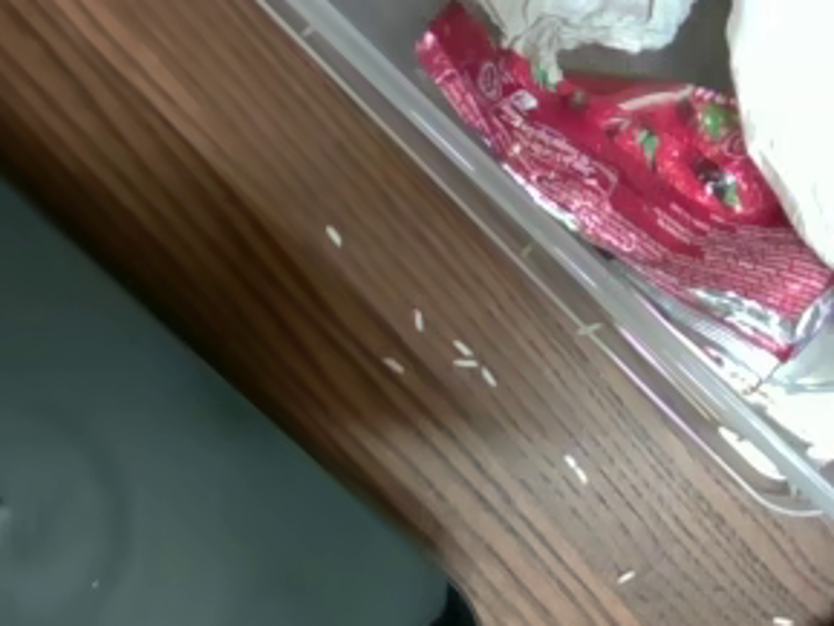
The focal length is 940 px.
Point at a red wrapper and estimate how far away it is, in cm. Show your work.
Position in the image: (621, 151)
Edge pixels: (584, 235), (686, 85)
Apparent size = sqrt((686 - 584)**2 + (235 - 85)**2) = 181 px
Real size ~ 4.6 cm
Depth = focal length * real size / apparent size = 940 * 4.6 / 181 = 23.9 cm
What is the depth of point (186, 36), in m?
0.263
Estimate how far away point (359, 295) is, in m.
0.277
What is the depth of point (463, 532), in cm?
29.1
